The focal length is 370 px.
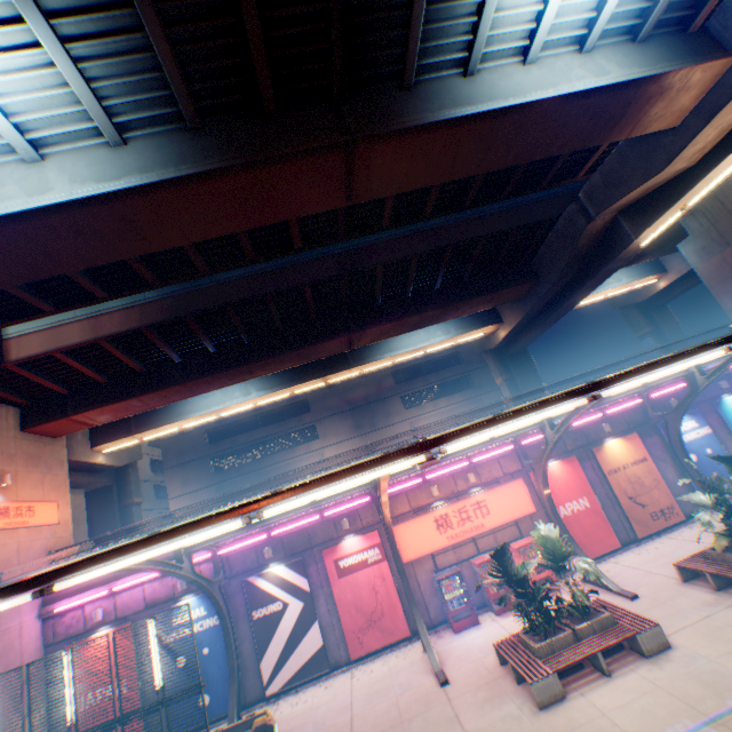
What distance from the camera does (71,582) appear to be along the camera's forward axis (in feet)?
13.3

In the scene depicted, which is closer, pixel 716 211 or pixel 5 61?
pixel 5 61

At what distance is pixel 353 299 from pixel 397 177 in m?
9.12

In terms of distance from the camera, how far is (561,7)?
8.95m

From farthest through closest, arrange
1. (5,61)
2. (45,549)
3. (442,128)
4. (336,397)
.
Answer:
(336,397)
(45,549)
(442,128)
(5,61)

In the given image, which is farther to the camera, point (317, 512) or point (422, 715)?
point (317, 512)

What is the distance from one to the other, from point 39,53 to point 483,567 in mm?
20130

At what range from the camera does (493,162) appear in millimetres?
10977

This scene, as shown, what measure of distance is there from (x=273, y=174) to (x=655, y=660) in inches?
612

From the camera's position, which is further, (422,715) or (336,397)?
(336,397)

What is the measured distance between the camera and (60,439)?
1914cm

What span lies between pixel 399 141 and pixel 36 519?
20971 mm

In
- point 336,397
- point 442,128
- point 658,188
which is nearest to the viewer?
point 442,128

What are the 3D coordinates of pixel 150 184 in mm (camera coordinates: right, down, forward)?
(-4754, -3997, 8070)

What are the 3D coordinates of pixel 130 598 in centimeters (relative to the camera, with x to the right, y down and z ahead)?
(-996, 987, 1552)

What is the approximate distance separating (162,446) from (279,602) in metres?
28.0

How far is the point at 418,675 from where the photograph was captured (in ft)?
41.4

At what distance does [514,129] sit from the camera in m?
10.1

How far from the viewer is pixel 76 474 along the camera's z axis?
22.1 meters

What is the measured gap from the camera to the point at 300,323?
1933 cm

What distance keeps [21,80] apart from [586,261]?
71.0 ft

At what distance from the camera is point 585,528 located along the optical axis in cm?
1702

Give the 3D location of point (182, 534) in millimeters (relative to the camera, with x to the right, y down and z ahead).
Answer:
(-2055, 1889, 4098)
